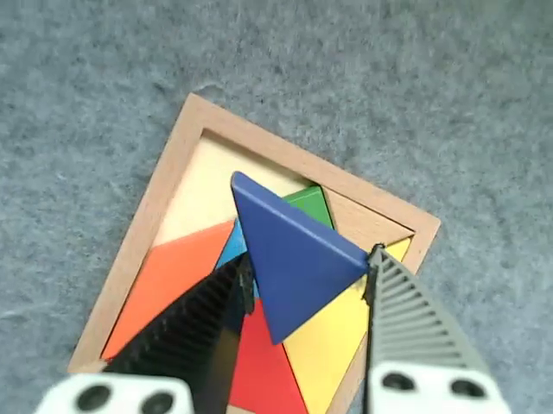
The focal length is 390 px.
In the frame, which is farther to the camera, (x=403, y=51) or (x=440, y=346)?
(x=403, y=51)

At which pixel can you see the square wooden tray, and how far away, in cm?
(156, 208), 15.2 cm

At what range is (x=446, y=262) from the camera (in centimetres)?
18.9

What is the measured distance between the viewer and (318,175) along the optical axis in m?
0.162

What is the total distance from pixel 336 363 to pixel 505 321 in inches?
3.67

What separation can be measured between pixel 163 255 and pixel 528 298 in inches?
7.13

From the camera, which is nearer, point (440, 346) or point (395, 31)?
point (440, 346)

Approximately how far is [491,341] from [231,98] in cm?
17.5

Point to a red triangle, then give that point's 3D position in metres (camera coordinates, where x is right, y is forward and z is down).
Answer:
(263, 372), at (-0.005, 0.169, 0.071)

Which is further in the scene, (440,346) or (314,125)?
(314,125)

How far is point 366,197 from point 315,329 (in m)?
0.062

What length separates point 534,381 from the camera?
0.208m

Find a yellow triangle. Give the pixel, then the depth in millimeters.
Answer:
[333, 346], 173 millimeters

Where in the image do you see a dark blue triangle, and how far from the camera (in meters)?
[289,250], 0.126 meters

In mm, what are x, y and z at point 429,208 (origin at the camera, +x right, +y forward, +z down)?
(72, 183, 0)

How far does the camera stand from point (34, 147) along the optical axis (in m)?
0.149

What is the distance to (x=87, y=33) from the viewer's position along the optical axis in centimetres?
14.7

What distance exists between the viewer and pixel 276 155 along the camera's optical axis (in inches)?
6.20

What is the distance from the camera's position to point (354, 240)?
0.552 ft

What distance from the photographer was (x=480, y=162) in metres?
0.184

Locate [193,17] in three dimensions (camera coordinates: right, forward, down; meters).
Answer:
(-0.032, 0.153, -0.074)
